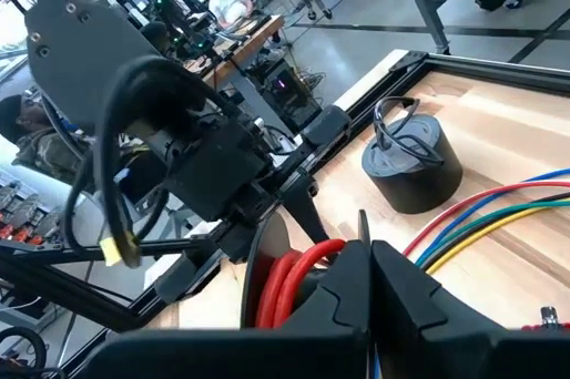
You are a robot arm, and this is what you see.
Quick sanity check: is the small black spool at column 417, row 183 closer than 0.76 m to the end effector tips?
Yes
